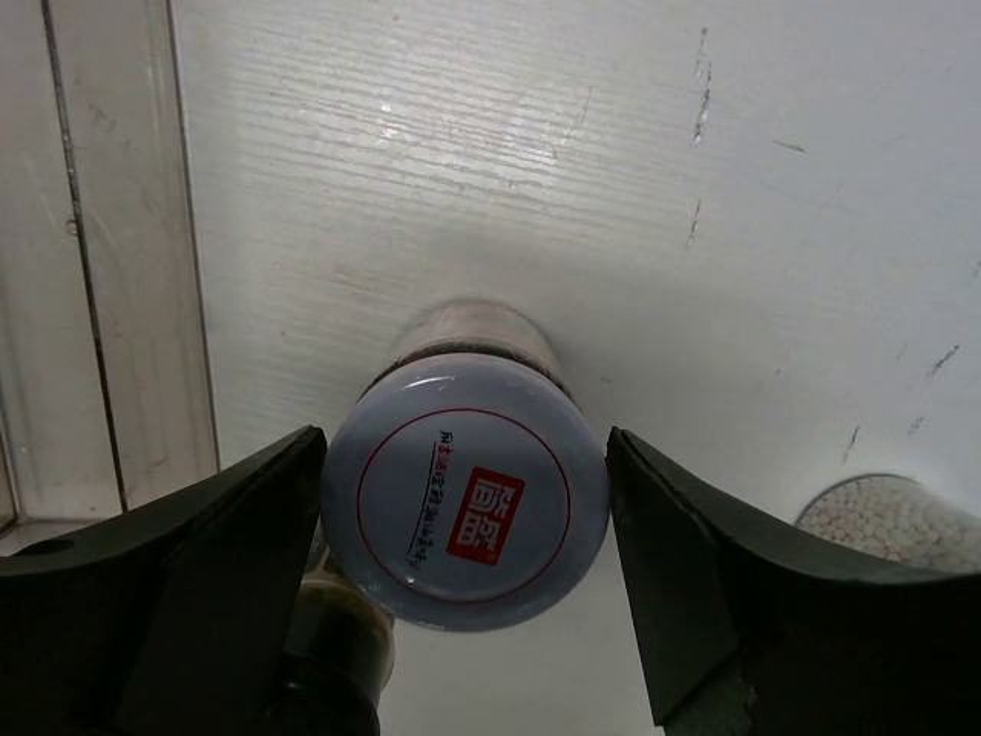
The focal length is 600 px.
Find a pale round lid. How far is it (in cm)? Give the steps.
Position in the image: (465, 491)
Edge pixels: (322, 492), (607, 492)
Size in pixels = 607 - 322 = 285 px
True size ≈ 5.9 cm
Depth = focal length · true size / size in pixels = 600 · 5.9 / 285 = 12.4 cm
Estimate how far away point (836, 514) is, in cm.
21.7
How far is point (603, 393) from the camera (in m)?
0.217
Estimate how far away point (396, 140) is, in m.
0.195
